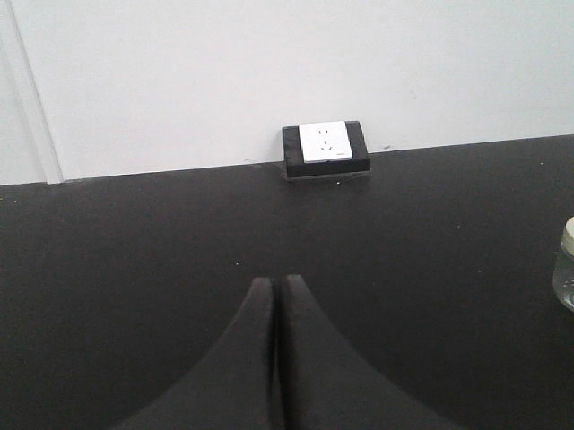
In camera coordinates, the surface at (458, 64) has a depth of eight hundred one millimetres.
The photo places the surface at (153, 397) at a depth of three hundred seventy-two millimetres.
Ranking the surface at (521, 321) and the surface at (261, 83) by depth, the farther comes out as the surface at (261, 83).
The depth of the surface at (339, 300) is four hundred sixty-six millimetres.
